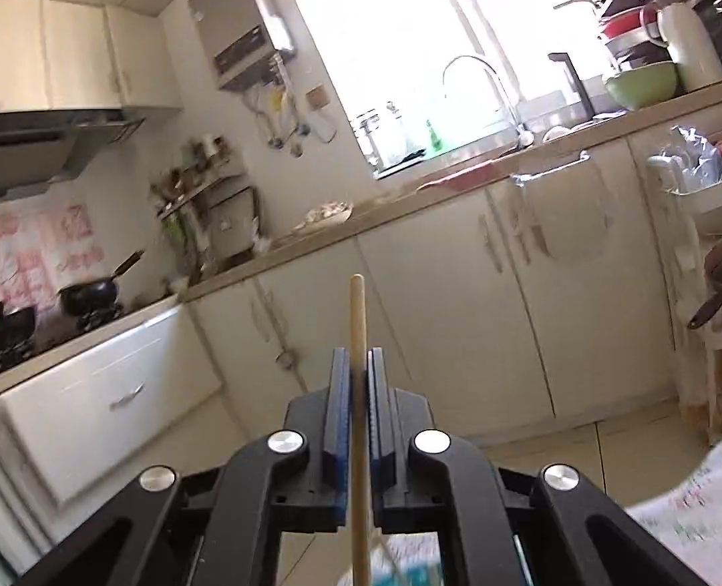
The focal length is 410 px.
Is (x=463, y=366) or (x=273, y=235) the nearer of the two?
(x=463, y=366)

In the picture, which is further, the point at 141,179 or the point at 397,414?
the point at 141,179

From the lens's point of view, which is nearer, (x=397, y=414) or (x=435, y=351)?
(x=397, y=414)

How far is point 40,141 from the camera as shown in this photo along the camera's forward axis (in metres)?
1.09

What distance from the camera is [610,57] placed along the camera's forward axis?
0.95 m

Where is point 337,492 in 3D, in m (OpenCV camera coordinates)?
(-0.004, 0.039, 0.073)

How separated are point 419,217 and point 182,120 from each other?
4.718 ft

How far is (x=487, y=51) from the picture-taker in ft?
4.22

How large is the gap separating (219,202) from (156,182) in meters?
0.40

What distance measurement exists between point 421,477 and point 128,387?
1.25 m

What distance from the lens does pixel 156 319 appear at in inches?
48.81

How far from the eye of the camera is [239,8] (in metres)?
1.33

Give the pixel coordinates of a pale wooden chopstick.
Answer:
[356, 416]

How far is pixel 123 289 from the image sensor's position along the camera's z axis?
1.67 m

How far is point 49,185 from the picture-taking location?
142.3 cm

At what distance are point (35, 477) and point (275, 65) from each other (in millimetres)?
1647

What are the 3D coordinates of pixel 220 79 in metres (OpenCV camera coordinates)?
(-0.590, -0.879, 1.473)

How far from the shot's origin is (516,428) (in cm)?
106.9
